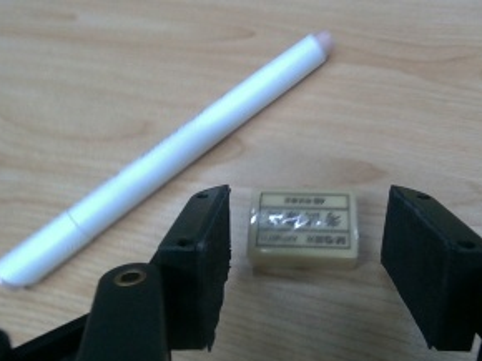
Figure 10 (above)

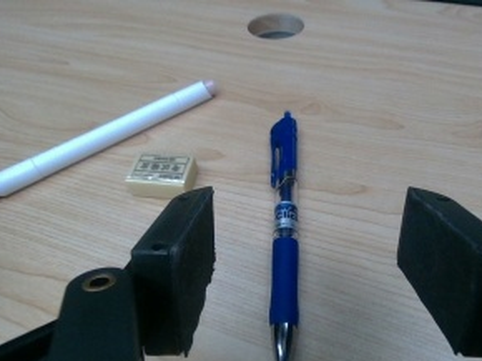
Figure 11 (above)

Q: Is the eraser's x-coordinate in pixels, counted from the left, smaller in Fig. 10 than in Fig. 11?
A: no
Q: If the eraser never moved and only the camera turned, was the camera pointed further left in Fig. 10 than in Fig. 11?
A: yes
